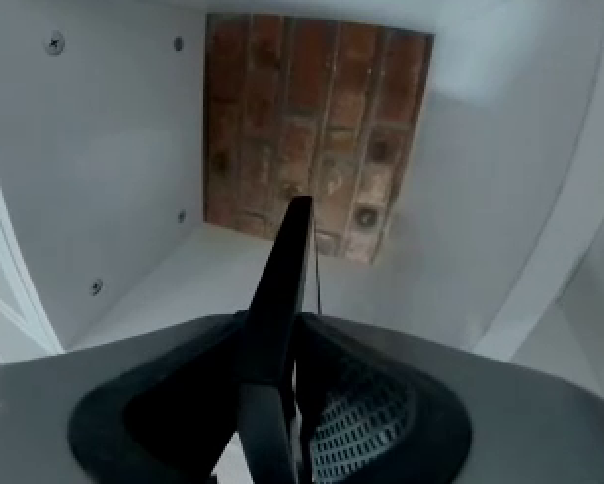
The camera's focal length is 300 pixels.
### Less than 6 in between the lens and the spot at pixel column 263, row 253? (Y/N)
N.

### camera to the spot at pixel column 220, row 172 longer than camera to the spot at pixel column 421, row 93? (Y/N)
Y.

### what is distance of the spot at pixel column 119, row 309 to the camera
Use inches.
9.9 in.

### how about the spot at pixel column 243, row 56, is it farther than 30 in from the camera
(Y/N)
N.

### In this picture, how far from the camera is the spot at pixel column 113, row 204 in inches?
8.6 in.

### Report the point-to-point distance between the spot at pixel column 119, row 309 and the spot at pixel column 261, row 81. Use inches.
12.7 in.

